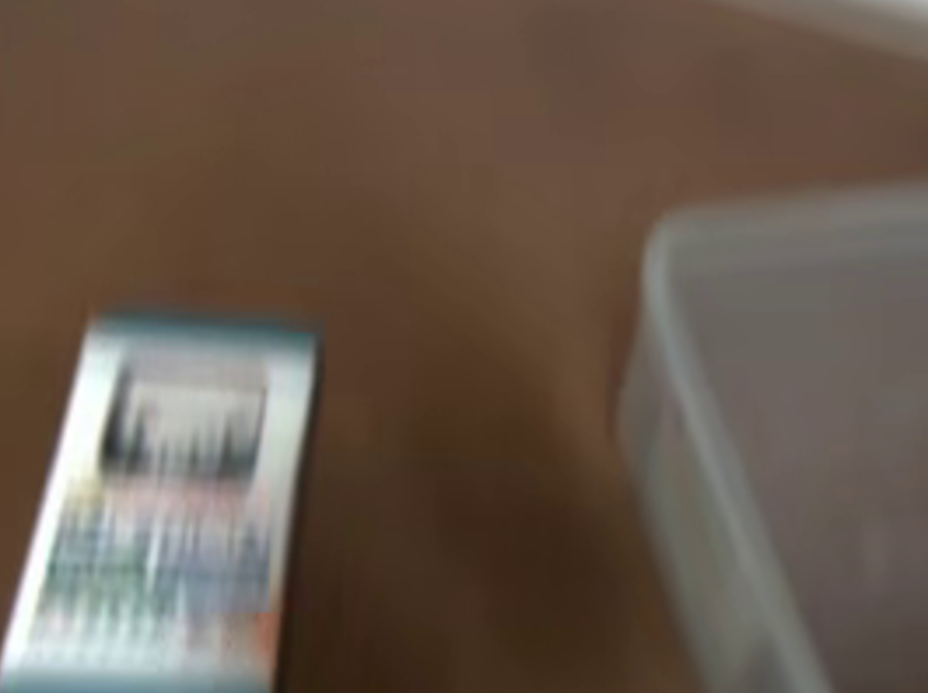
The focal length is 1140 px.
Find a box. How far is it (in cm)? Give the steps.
Position in the image: (141, 631)
Edges: (41, 517), (288, 547)
Size in the image = sqrt((288 - 41)**2 + (547 - 517)**2) = 249 px
Actual size ~ 7.5 cm
Distance = focal length * actual size / size in the image = 1140 * 7.5 / 249 = 34.3 cm
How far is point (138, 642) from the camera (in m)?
0.332
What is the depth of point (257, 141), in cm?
47.8
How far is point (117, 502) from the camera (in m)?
0.355
